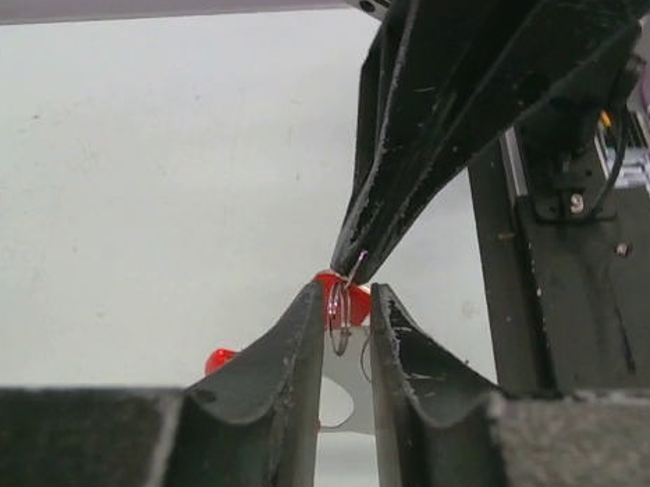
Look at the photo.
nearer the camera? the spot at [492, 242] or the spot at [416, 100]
spot at [416, 100]
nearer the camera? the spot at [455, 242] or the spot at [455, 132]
spot at [455, 132]
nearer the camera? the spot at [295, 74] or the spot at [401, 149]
spot at [401, 149]
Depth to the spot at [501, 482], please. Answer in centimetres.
3.2
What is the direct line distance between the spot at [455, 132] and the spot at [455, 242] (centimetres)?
34.1
